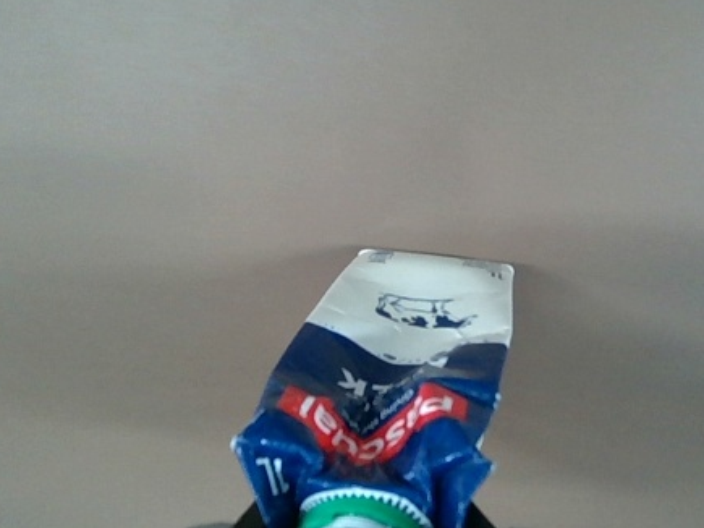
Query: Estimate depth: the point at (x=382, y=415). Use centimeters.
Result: 15.7
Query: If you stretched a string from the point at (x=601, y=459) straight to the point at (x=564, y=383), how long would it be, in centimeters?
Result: 5.1
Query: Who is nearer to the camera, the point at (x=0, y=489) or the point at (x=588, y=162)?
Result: point at (x=588, y=162)
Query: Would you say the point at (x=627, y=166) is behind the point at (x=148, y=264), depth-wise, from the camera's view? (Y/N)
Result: N
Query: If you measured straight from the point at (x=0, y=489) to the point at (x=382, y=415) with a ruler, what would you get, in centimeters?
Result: 34.8
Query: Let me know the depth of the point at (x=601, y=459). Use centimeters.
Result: 32.4
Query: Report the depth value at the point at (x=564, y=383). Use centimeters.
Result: 31.5
